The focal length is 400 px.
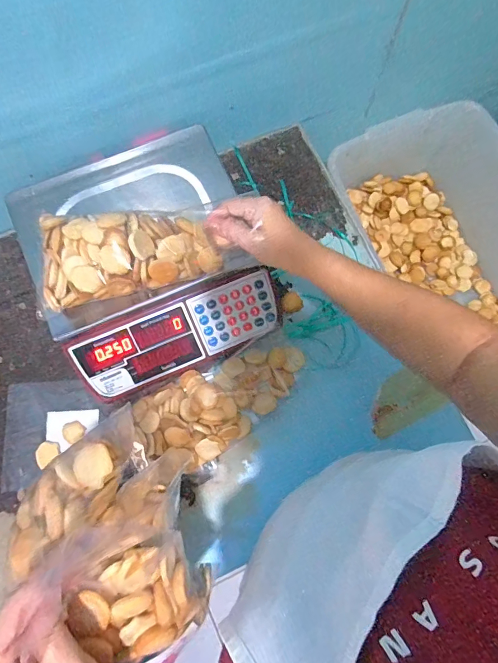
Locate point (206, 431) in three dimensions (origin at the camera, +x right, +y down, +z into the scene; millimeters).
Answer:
(-59, 140, 560)

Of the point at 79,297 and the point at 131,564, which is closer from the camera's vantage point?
the point at 131,564

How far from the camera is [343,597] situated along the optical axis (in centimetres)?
24.4

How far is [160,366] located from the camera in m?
0.566

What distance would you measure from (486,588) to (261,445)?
0.393 metres

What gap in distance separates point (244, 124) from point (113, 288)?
1.652 feet

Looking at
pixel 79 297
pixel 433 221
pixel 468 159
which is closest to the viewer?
pixel 79 297

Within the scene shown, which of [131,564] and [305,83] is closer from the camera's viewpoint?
[131,564]

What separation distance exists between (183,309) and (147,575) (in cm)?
32.6

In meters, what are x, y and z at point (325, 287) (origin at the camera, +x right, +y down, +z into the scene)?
(0.086, -0.050, 0.449)

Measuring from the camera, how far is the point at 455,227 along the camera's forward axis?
2.967 feet

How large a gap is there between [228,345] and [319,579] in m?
0.349

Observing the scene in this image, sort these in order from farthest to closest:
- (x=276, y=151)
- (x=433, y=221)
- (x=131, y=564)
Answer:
(x=433, y=221) → (x=276, y=151) → (x=131, y=564)

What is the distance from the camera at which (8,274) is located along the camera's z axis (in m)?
0.638

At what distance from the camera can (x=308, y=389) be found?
595mm

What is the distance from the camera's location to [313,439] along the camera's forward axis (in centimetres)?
58.2

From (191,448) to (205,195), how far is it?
0.351 m

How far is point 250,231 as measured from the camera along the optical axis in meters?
0.449

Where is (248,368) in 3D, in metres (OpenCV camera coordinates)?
(-0.001, 0.053, 0.583)

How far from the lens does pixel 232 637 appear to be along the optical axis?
276 millimetres

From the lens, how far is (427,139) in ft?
2.810

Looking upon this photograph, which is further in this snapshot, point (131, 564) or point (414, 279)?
point (414, 279)

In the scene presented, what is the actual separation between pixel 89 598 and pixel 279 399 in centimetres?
34.9
